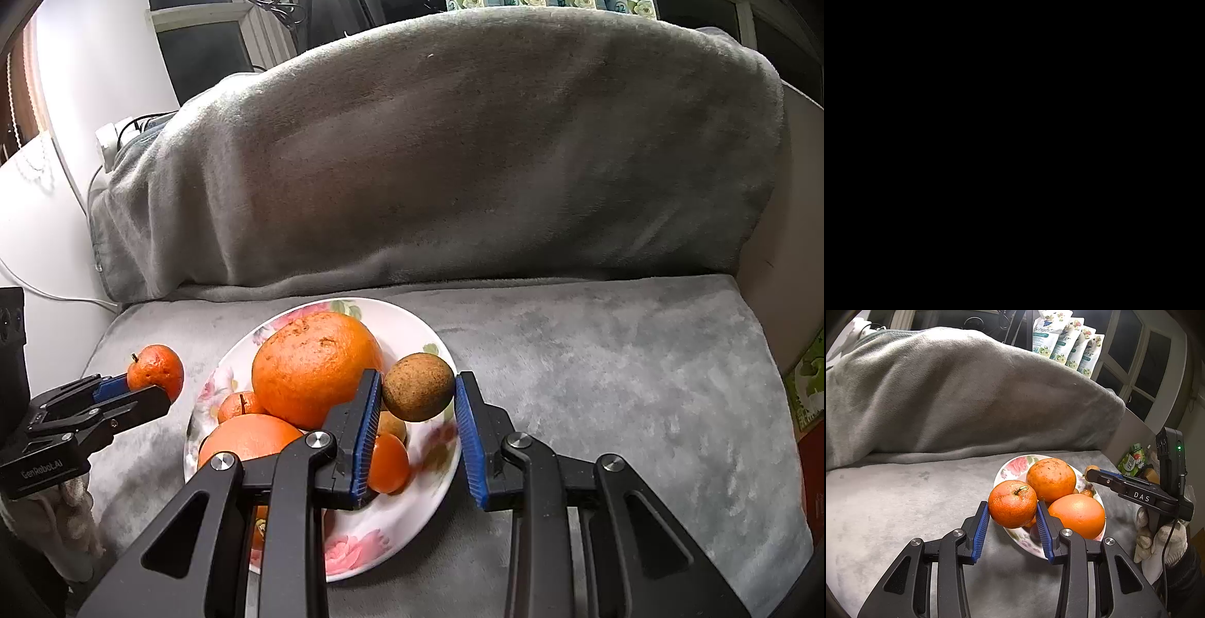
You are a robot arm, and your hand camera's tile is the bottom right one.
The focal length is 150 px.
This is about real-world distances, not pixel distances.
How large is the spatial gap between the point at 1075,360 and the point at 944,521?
55.5cm

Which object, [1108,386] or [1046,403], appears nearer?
[1046,403]

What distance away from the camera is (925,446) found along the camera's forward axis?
0.707ft

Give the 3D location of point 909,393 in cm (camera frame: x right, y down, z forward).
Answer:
(-13.6, -9.7, 13.7)

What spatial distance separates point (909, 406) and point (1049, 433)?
27.2cm

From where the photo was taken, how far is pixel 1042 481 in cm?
18.1

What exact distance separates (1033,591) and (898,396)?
287 millimetres

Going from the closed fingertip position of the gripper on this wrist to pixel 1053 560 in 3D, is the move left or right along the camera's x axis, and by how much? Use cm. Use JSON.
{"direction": "right", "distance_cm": 2.2}

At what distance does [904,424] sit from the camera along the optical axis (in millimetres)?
168

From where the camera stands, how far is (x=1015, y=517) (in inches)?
3.93

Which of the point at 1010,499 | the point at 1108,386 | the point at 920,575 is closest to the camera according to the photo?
the point at 920,575

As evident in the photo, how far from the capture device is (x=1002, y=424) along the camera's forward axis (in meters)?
0.241

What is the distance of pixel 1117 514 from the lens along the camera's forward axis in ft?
0.759

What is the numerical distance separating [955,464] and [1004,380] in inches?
5.98

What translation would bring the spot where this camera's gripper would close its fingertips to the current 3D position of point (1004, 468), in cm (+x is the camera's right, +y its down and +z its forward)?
(-1.2, -3.4, 7.7)

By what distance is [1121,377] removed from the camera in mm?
1118

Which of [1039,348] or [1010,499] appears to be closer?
[1010,499]

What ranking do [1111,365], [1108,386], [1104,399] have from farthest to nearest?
1. [1108,386]
2. [1111,365]
3. [1104,399]

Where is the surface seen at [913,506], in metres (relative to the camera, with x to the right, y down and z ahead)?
(-0.130, 0.051, 0.152)

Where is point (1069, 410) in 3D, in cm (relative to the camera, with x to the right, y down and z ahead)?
(12.0, -12.0, 27.6)

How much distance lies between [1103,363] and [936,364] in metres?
1.563

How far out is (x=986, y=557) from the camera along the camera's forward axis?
139 millimetres

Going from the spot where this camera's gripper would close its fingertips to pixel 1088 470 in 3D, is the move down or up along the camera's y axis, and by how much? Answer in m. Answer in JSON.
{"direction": "up", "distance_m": 0.030}

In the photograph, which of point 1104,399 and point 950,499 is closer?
point 950,499

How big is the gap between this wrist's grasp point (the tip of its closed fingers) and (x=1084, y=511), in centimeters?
7.9

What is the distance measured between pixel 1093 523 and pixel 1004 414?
0.657ft

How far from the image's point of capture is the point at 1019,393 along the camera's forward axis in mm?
207
